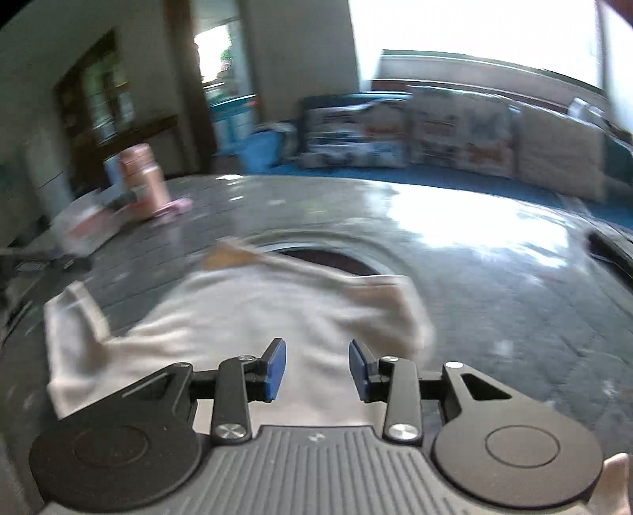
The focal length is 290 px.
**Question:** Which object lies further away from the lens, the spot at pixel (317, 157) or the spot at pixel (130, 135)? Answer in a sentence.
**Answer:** The spot at pixel (130, 135) sits farther back.

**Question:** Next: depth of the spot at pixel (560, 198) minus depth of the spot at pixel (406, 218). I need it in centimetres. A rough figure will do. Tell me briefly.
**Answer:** By about 70 centimeters.

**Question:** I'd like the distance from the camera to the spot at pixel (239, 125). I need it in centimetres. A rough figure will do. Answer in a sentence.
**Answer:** Its depth is about 321 centimeters.

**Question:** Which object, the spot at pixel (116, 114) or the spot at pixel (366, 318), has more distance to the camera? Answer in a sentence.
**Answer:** The spot at pixel (116, 114) lies farther out.

